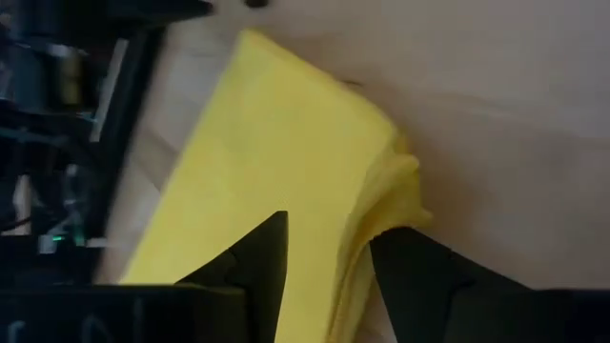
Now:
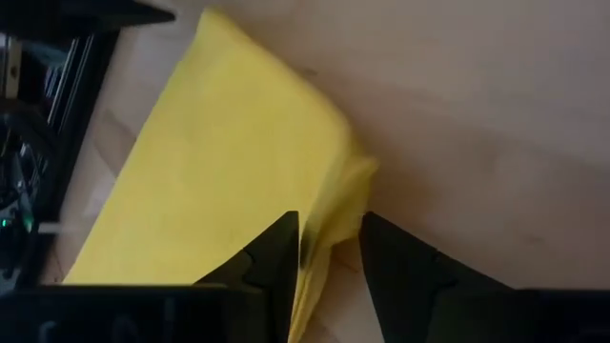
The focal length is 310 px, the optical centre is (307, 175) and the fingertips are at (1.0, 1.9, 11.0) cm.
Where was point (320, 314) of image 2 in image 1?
[371, 321]
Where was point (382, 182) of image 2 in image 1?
[433, 188]
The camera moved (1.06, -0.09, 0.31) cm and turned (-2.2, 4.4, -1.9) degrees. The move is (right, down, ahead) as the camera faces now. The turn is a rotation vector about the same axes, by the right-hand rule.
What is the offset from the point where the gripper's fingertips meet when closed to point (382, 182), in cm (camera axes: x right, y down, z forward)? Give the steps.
Same point in image 1: (433, 188)
Lens distortion: small
With the camera's turn undone = (433, 188) rotated by (2.2, -4.4, 1.9) degrees = (406, 180)
Disparity in x = 406 - 382 = 24 px
Pixels from centre = 406 - 307 = 99 px
Depth = (focal length * move right - pixels from centre * move ahead) / disparity = (310 * 1.06 - 99 * 0.31) / 24 = (328.6 - 30.69) / 24 = 297.91 / 24 = 12.4 cm
Right of the camera = (x - centre x) * depth / focal length = (382 - 307) * 12.4 / 310 = 3.0 cm
Down from the camera = (y - centre y) * depth / focal length = (182 - 175) * 12.4 / 310 = 0.3 cm
Offset = (right, down, depth) - fingertips = (3.0, 0.3, 12.4) - (1.0, 1.9, 11.0) = (2.0, -1.6, 1.4) cm
Would the fingertips close on that exact spot? no
